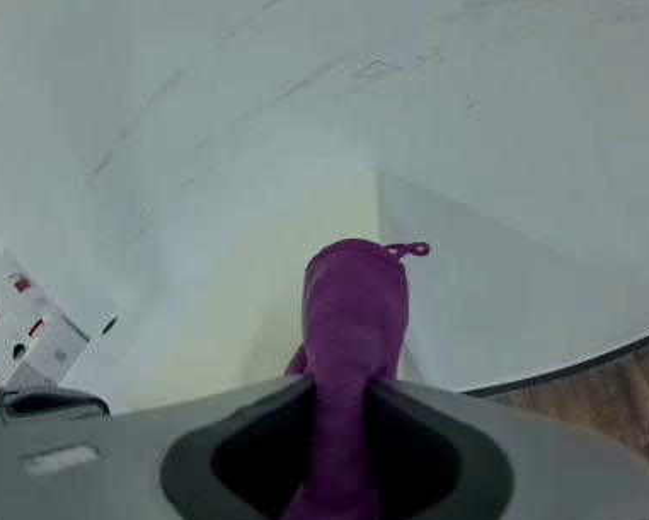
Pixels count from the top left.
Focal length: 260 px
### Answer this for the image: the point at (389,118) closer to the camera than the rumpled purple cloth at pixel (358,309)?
no

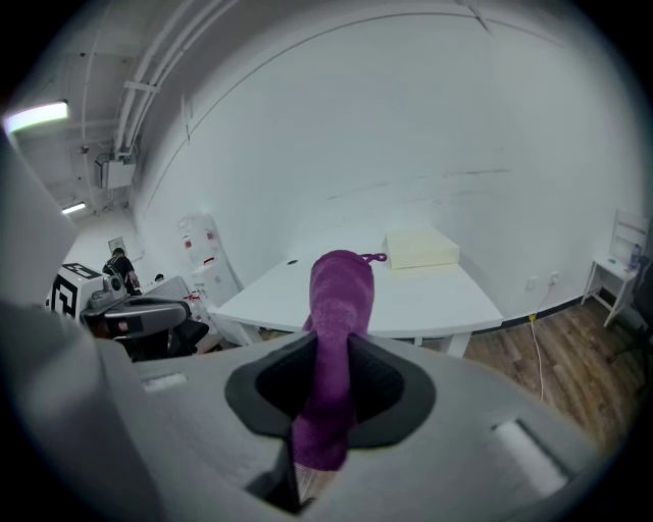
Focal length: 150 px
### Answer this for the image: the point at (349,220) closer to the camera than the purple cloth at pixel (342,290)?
no

